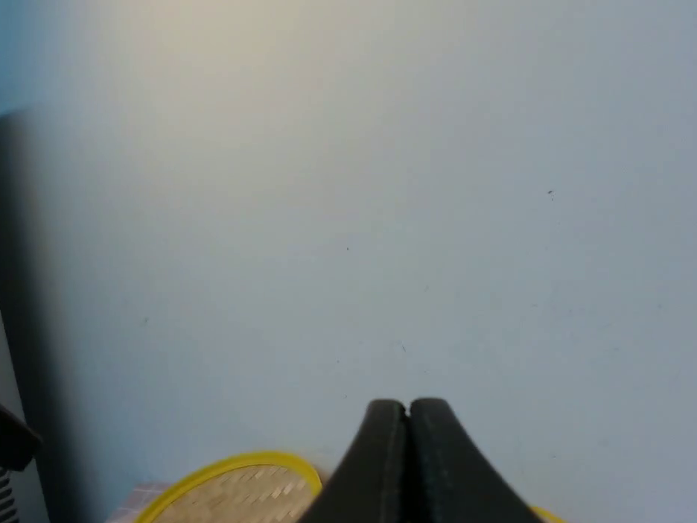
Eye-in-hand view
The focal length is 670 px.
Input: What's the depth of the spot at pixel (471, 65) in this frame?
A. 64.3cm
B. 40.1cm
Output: A.
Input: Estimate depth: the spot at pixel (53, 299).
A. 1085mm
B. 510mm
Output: A.
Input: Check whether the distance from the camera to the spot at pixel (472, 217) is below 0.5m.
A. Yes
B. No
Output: B.
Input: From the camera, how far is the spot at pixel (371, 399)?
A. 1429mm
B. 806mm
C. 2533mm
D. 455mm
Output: B.
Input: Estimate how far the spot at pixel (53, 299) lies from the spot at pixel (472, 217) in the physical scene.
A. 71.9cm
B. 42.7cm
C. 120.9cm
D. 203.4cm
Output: A.
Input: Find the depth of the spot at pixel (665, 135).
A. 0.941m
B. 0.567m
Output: B.
